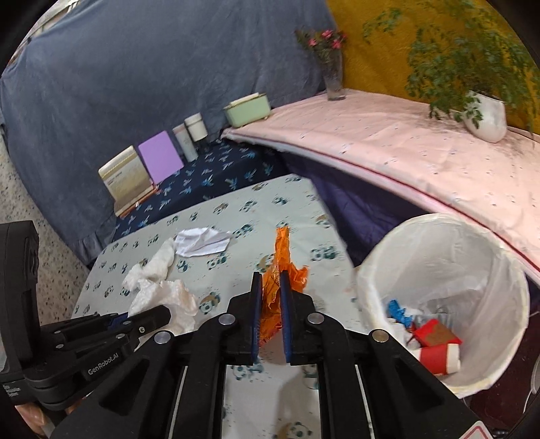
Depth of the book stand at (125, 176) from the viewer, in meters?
roughly 0.776 m
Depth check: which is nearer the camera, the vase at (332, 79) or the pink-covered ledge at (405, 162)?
the pink-covered ledge
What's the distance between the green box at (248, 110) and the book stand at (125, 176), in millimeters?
roughly 637 mm
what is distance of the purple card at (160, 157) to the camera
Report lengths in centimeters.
roughly 84.6 cm
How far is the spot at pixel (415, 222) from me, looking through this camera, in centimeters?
roughly 24.6 cm
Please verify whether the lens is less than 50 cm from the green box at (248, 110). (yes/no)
no
